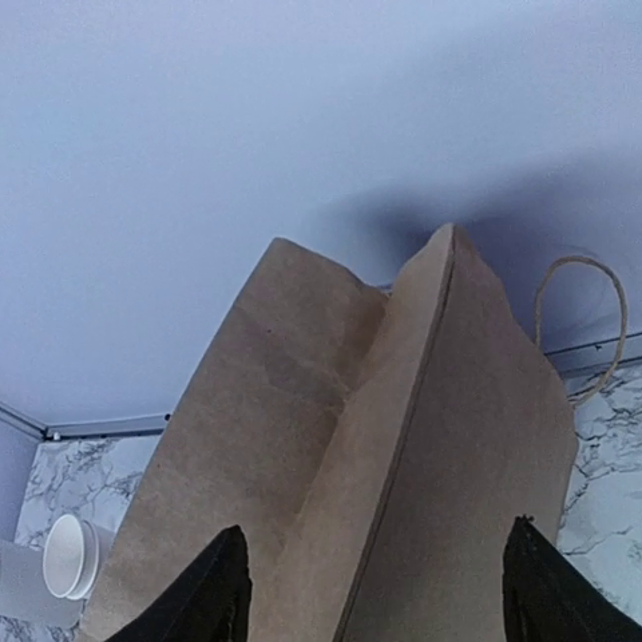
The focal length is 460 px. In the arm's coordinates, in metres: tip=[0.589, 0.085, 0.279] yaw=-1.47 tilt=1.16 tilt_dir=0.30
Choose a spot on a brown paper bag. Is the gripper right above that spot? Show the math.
Brown paper bag: pixel (375, 435)
Spot straight below the gripper: (433, 567)
Offset right in the image ≈ -0.011 m
Offset up in the image ≈ 0.039 m
Image right, in the arm's axes = (cos(yaw), sin(yaw)) = (cos(-1.47), sin(-1.47)) = (0.101, -0.995)
Image up, in the arm's axes = (-sin(yaw), cos(yaw)) = (0.995, 0.101)
Move = offset right × image right + offset up × image up = -0.011 × (0.101, -0.995) + 0.039 × (0.995, 0.101) = (0.038, 0.015) m
Goal = tip + move = (0.589, 0.085) + (0.038, 0.015) = (0.627, 0.100) m
Distance to move = √(0.038² + 0.015²) = 0.041 m
Lined up (within 0.02 m)? 0.041 ≥ 0.02, so no
